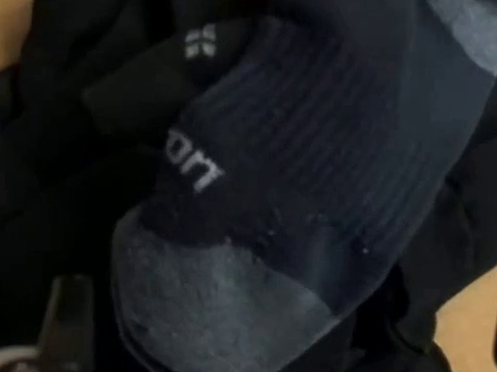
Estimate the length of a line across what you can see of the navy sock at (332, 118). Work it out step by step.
Real size ≈ 6.2 cm
Opposite edges: (231, 70), (445, 173)
Size in pixels = √((445 − 231)² + (173 − 70)²) = 237 px
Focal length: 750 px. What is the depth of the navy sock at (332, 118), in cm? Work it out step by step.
Depth = focal length × real size / size in pixels = 750 × 6.2 / 237 = 19.6 cm
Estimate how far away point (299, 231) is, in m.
0.189
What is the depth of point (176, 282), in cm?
19.4
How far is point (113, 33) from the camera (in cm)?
21.4
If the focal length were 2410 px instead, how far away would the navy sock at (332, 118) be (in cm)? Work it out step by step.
Depth = focal length × real size / size in pixels = 2410 × 6.2 / 237 = 63.0 cm
